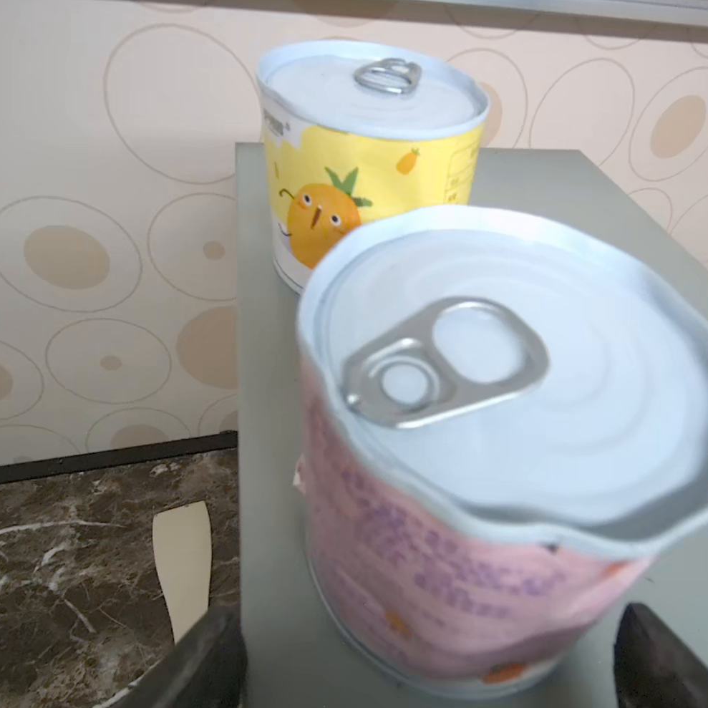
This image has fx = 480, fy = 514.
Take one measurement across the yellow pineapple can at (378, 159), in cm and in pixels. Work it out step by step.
True size ≈ 6.7 cm
Edge pixels: (266, 170), (478, 151)
Size in the image = √((478 - 266)² + (170 - 151)²) = 213 px
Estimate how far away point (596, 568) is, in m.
0.061
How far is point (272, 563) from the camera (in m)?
0.111
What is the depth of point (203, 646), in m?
0.081
